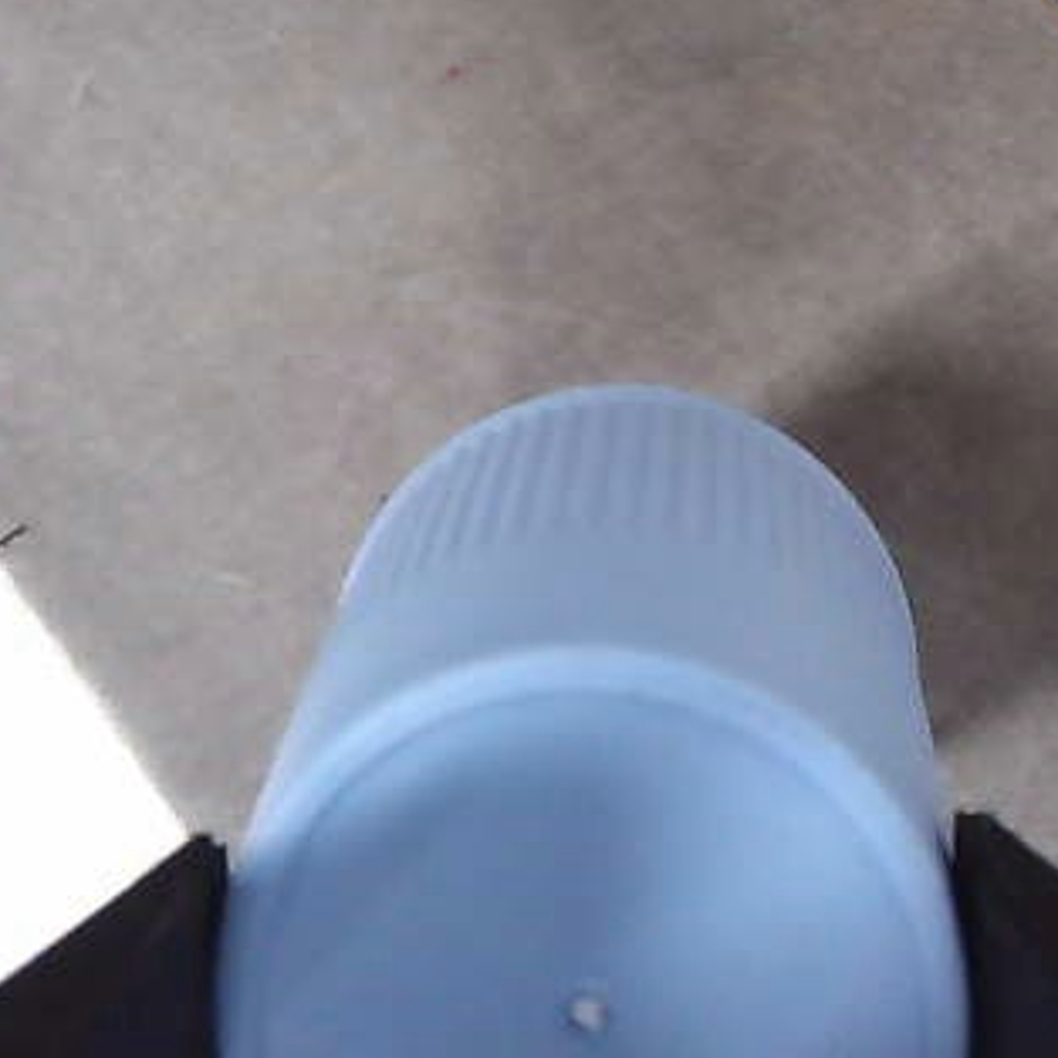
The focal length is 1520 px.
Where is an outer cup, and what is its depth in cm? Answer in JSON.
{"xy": [596, 998], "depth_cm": 11.4}
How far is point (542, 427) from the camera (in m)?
0.152
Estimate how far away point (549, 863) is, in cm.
11.2
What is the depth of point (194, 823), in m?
0.342
